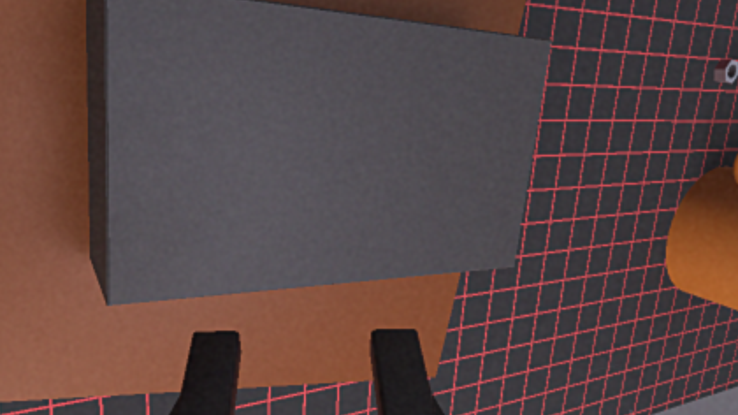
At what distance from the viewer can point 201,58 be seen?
17.0cm

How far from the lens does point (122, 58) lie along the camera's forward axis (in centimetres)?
15.9

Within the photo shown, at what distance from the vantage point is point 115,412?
232 millimetres

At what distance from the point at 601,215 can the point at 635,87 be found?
7.5 cm

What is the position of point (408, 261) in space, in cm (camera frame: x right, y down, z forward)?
(1.5, 2.1, 22.9)

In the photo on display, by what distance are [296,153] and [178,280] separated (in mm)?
56

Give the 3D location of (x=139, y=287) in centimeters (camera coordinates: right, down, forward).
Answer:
(-7.2, 2.5, 17.5)

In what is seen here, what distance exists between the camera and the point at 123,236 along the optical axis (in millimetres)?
169

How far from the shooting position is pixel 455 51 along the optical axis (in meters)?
0.22

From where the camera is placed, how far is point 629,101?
35.2cm

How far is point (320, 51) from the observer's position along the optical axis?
0.623 feet

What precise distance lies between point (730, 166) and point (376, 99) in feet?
1.05

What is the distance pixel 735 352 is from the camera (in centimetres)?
48.6
